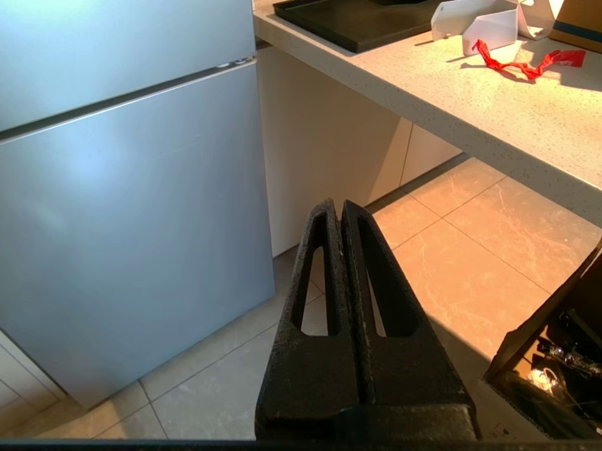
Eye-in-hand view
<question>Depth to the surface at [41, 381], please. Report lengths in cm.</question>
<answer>Its depth is about 100.4 centimetres.</answer>
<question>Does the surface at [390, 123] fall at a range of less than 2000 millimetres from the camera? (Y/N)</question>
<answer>Y.</answer>
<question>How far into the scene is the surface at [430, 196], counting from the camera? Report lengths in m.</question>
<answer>Roughly 1.633 metres from the viewpoint.</answer>
